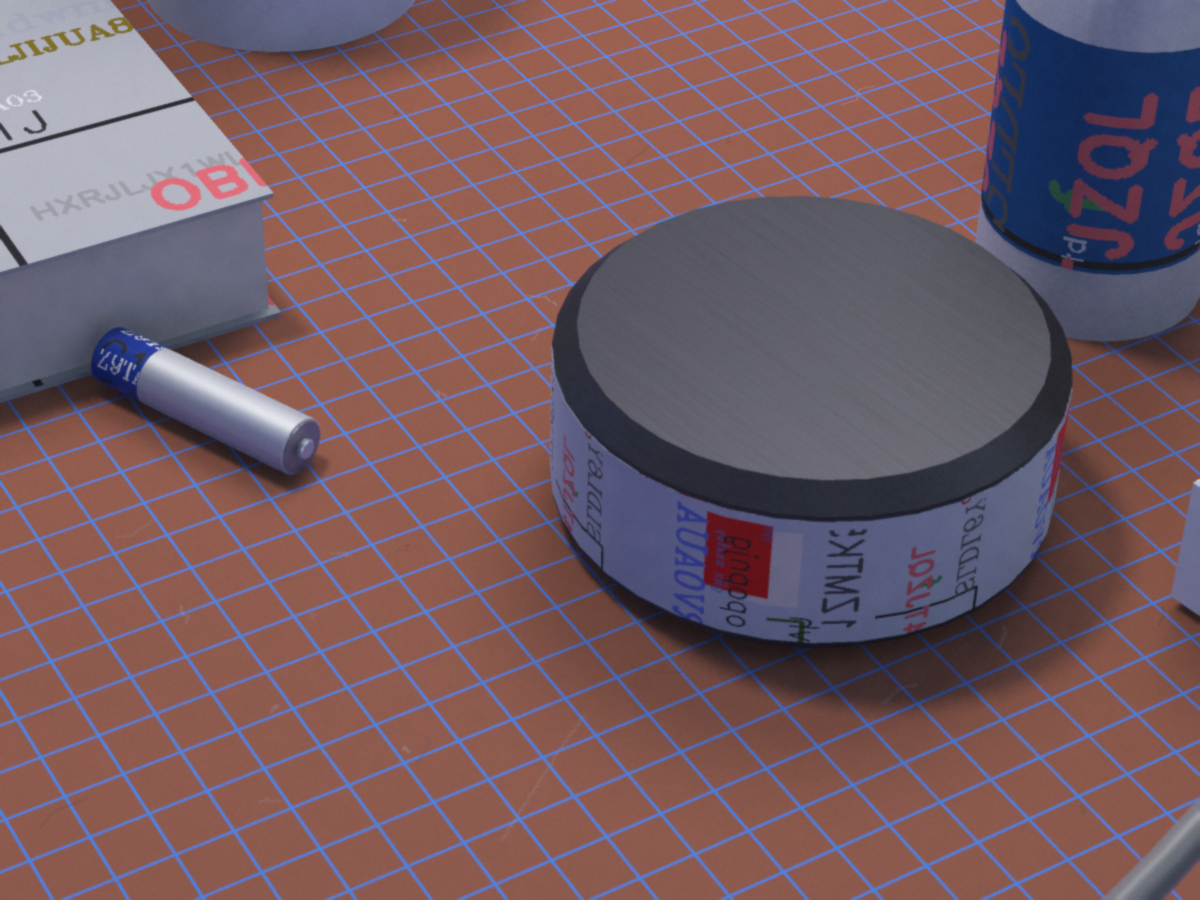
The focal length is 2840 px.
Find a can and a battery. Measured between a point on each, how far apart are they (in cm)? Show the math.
Can: pixel (807, 420), depth ≈ 44.3 cm
Battery: pixel (206, 400), depth ≈ 48.6 cm
Gap in the image plane ≈ 10.0 cm
Depth gap = 48.6 − 44.3 = 4.3 cm
Distance = √(gap in the image plane² + depth gap²) = √(10.0² + 4.3²) = 10.9 cm
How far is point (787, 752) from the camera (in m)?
0.436
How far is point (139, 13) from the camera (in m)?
0.603
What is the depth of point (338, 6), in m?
0.589
